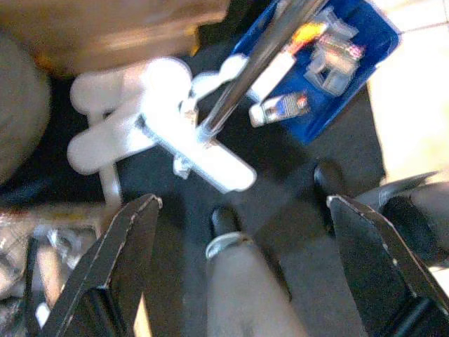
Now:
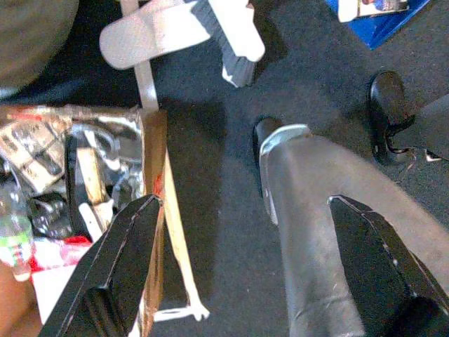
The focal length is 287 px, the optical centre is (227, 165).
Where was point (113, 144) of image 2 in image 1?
[74, 245]
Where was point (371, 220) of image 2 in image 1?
on the gripper
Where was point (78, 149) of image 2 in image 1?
[39, 250]
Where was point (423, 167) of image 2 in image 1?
hidden
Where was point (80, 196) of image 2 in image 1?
[37, 298]
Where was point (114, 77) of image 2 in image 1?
[79, 177]
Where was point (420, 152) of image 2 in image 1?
hidden
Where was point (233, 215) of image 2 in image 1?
[196, 302]
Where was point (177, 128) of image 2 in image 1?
hidden
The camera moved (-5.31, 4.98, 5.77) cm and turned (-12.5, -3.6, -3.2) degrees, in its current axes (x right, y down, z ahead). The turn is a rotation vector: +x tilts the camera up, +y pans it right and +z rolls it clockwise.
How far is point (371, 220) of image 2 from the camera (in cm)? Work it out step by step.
Match in image 1: it moves with the camera, so can't triangulate
Estimated depth ≈ 8.6 cm
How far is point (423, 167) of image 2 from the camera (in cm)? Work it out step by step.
Match in image 1: hidden, so can't triangulate
Estimated depth ≈ 62.4 cm
